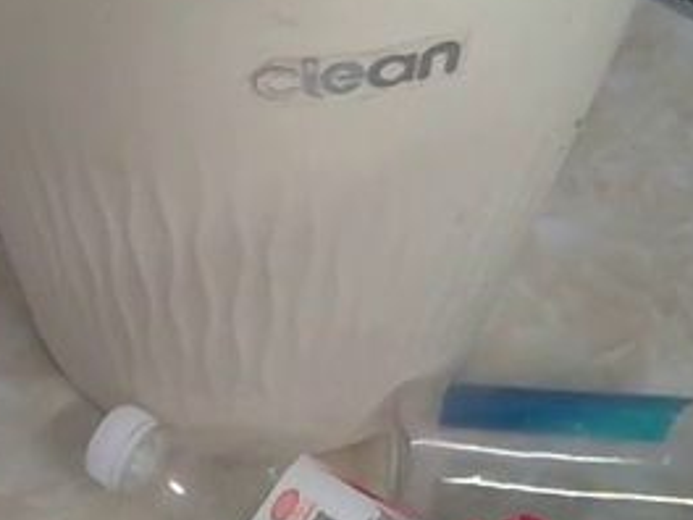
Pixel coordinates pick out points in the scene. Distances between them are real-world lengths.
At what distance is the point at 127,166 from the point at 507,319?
0.25 metres

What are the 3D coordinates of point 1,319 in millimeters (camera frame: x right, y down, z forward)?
(-160, 28, 464)

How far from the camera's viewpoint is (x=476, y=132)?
28.4 cm

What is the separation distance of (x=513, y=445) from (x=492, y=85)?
16.8 centimetres

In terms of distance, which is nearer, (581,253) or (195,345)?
(195,345)

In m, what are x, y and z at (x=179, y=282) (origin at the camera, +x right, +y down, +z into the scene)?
(-0.052, 0.007, 0.322)

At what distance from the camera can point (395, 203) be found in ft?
0.97

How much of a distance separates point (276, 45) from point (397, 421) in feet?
0.69

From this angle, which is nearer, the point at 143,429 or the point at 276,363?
the point at 276,363

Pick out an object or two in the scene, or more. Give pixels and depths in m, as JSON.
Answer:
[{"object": "bin", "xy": [308, 187], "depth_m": 0.281}]

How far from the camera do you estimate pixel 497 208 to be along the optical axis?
333 mm

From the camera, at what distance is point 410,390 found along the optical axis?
41.2 centimetres

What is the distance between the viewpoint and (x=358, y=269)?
32.1 cm

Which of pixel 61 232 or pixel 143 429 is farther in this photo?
pixel 143 429

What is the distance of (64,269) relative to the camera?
0.35m

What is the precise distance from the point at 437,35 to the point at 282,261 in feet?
0.31

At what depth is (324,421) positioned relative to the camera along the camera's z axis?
41.0 cm

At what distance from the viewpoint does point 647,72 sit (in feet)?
1.96
